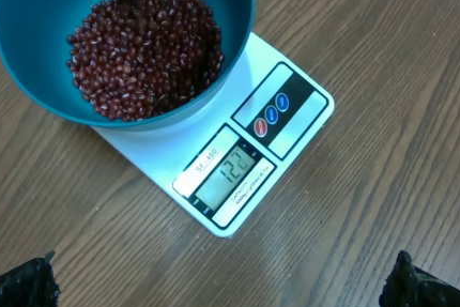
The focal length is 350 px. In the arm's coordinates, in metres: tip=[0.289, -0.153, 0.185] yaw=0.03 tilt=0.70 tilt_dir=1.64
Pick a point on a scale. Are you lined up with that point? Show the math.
Scale: pixel (202, 138)
Going straight down, the gripper lands at: (230, 256)
Offset right in the picture ≈ -0.023 m
Offset up in the picture ≈ 0.093 m
Picture right, in the arm's axes = (cos(yaw), sin(yaw)) = (cos(0.03), sin(0.03)) = (1.000, 0.030)
Picture up, in the arm's axes = (-sin(yaw), cos(yaw)) = (-0.030, 1.000)
Move = offset right × picture right + offset up × picture up = -0.023 × (1.000, 0.030) + 0.093 × (-0.030, 1.000) = (-0.026, 0.092) m
Goal = tip + move = (0.289, -0.153) + (-0.026, 0.092) = (0.263, -0.061) m
Distance to move = √((-0.026)² + 0.092²) = 0.096 m
Lined up (within 0.02 m)? 0.096 ≥ 0.02, so no
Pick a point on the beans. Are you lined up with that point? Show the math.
Beans: pixel (144, 54)
Going straight down, the gripper lands at: (230, 256)
Offset right in the picture ≈ -0.065 m
Offset up in the picture ≈ 0.147 m
Picture right, in the arm's axes = (cos(yaw), sin(yaw)) = (cos(0.03), sin(0.03)) = (1.000, 0.030)
Picture up, in the arm's axes = (-sin(yaw), cos(yaw)) = (-0.030, 1.000)
Move = offset right × picture right + offset up × picture up = -0.065 × (1.000, 0.030) + 0.147 × (-0.030, 1.000) = (-0.069, 0.145) m
Goal = tip + move = (0.289, -0.153) + (-0.069, 0.145) = (0.220, -0.008) m
Distance to move = √((-0.069)² + 0.145²) = 0.161 m
Lined up (within 0.02 m)? 0.161 ≥ 0.02, so no
